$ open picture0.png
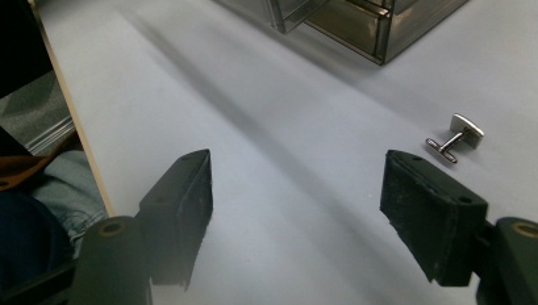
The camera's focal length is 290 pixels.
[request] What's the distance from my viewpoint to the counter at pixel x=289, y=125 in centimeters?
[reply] 17.4
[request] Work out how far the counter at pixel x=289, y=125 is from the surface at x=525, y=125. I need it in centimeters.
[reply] 12.1
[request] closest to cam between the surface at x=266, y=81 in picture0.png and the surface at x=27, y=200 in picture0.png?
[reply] surface at x=266, y=81 in picture0.png
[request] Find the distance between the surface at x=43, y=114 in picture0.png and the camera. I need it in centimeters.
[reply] 132.1
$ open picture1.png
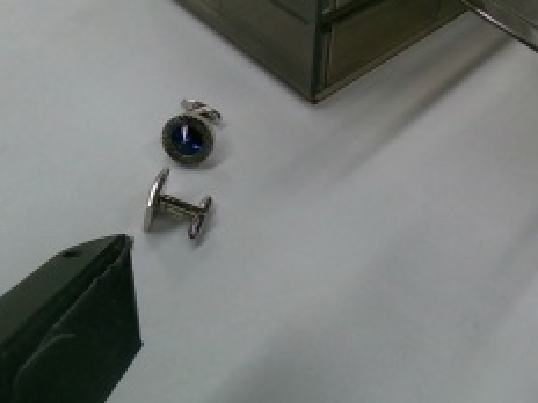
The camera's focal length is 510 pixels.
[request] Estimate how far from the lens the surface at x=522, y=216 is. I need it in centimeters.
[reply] 17.3
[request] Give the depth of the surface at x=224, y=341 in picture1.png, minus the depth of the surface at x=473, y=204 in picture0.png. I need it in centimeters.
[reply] 8.4
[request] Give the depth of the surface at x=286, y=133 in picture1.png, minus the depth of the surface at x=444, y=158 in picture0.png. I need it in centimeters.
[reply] 5.3
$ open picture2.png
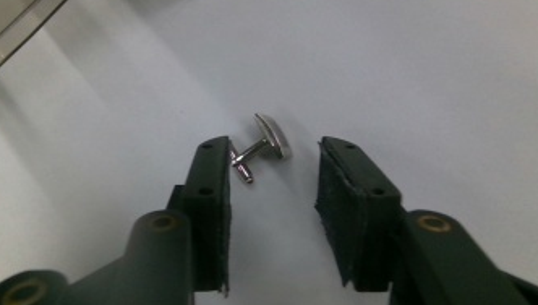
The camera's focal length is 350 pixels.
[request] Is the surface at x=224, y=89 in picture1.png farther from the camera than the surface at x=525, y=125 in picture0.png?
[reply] yes
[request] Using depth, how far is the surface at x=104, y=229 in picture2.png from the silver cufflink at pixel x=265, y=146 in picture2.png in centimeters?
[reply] 6.5
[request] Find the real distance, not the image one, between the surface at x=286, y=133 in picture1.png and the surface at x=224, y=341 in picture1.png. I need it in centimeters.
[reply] 8.5
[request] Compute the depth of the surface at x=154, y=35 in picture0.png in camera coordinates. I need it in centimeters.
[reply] 25.8
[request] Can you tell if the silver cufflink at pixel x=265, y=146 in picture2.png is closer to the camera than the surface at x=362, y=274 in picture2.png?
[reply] no
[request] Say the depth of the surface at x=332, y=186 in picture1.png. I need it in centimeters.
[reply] 18.1
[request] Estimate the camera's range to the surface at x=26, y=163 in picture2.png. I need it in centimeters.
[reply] 12.6
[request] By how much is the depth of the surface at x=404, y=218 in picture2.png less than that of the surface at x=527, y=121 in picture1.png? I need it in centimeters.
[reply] 12.9
